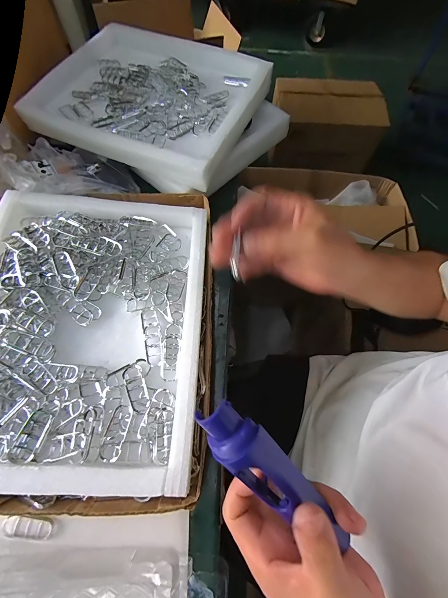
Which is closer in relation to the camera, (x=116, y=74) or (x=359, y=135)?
(x=116, y=74)

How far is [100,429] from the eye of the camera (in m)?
0.270

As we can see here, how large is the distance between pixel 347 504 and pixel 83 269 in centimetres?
36.8

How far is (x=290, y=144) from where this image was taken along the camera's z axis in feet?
4.639

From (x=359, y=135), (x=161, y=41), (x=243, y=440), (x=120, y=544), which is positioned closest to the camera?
(x=243, y=440)

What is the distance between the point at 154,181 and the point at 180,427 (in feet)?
1.315

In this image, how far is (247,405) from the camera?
46.7 cm

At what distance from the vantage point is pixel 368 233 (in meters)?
1.027

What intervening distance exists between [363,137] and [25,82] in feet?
4.716

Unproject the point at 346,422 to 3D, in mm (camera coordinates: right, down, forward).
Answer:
(160, 161, 349)

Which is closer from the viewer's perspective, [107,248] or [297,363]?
[107,248]

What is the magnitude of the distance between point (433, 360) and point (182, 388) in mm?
277

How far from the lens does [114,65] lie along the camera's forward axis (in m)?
0.508

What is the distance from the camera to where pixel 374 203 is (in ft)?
3.295

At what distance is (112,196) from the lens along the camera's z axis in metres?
0.433

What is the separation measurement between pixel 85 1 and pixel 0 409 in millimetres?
762

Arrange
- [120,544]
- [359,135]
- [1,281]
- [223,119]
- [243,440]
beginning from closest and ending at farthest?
[243,440] < [120,544] < [1,281] < [223,119] < [359,135]

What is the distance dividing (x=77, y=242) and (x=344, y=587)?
0.414 meters

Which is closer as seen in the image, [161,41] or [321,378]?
[321,378]

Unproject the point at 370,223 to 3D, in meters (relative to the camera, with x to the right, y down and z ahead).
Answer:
(0.553, -0.285, 1.011)

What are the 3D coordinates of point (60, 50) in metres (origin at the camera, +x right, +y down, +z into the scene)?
(-0.330, -0.502, 0.540)

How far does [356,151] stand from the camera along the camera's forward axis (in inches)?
56.12

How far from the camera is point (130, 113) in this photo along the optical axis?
1.480ft
